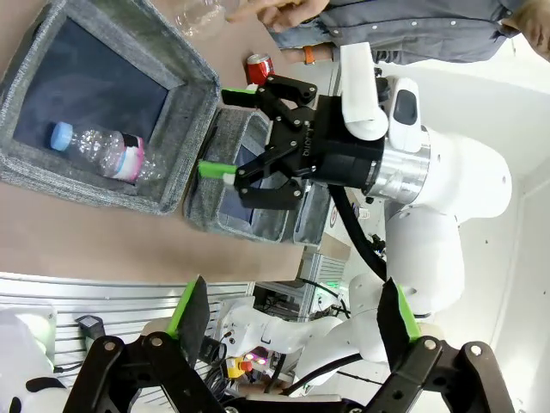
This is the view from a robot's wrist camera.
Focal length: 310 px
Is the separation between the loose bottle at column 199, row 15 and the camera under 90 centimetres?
yes
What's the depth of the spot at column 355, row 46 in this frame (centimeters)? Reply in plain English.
Somewhere near 22.5 centimetres.
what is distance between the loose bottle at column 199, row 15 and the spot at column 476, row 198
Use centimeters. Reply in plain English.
Around 51.3 centimetres.
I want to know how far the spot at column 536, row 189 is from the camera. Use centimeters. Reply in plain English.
The camera is 240.8 centimetres from the spot at column 536, row 189.
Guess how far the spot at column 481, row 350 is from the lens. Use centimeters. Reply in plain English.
That's 8.5 centimetres.
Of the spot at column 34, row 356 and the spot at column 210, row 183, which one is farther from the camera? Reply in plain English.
The farther one is the spot at column 210, row 183.
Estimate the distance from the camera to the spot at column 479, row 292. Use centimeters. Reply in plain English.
Roughly 287.7 centimetres.
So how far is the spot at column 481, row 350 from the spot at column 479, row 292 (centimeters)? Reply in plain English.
The distance is about 364.1 centimetres.
